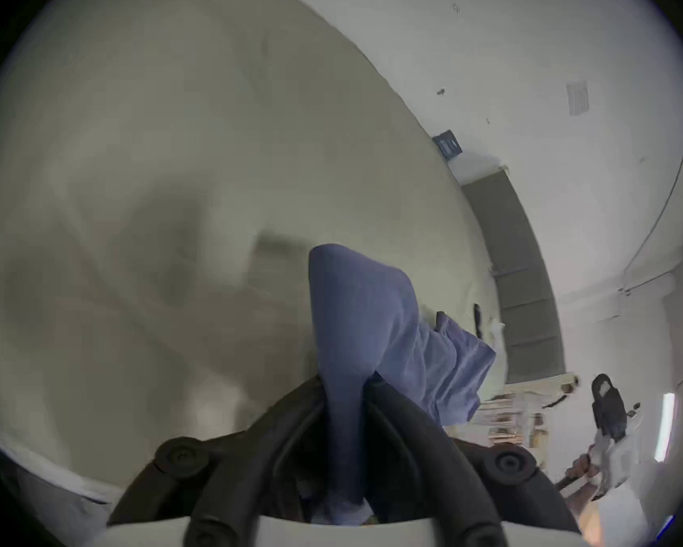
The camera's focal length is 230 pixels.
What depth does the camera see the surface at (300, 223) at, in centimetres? approx. 21.7 cm
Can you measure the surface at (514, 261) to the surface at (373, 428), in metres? approx. 1.109 m
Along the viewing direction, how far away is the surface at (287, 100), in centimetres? approx. 23.6 cm
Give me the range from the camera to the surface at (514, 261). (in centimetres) approx. 84.7 cm
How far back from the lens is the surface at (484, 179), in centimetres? approx. 110.3 cm
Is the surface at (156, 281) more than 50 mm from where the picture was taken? yes
